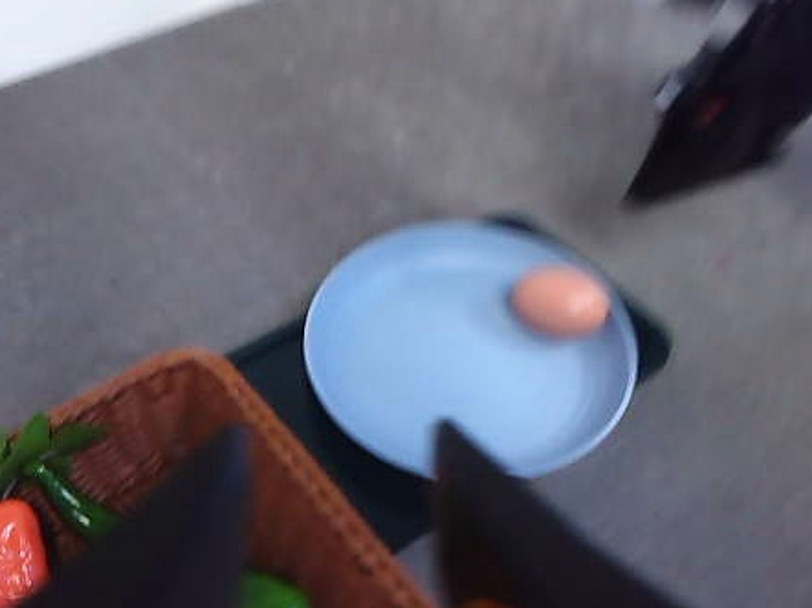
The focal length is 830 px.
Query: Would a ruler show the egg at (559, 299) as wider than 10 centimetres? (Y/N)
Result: N.
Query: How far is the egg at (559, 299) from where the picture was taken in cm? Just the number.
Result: 54.1
